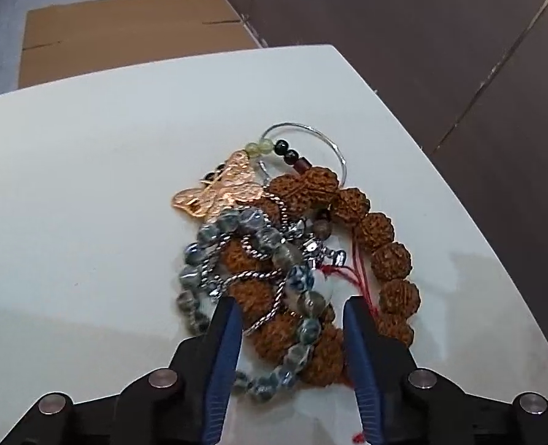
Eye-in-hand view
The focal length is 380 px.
Find the depth of the point at (291, 161). Round it. Answer in a sentence. The point at (291, 161) appears at a camera distance of 7in.
The point at (50, 90) is how far from the camera? Round it. Answer in a sentence. The depth of the point at (50, 90) is 7in.
What is the distance between the point at (50, 90) and the point at (166, 171), measured point to point? Round it. Answer in a sentence. The point at (50, 90) and the point at (166, 171) are 4in apart.
What's the camera depth reading for the point at (397, 271)? Round it. Answer in a sentence. The distance between the camera and the point at (397, 271) comes out to 6in.
Check the photo: how much farther is the point at (540, 226) than the point at (166, 171)? Round it. Answer in a sentence. The difference in camera distance, the point at (540, 226) minus the point at (166, 171), is 11in.
Measure the straight-line distance from the point at (291, 161) to the point at (87, 29). Round it. Answer in a sentence. The direct distance between the point at (291, 161) and the point at (87, 29) works out to 40in.
Say the depth of the point at (83, 279). Round it. Answer in a sentence. The picture puts the point at (83, 279) at a depth of 5in.
Could you check if the point at (87, 29) is closer to the camera than 20in? nope
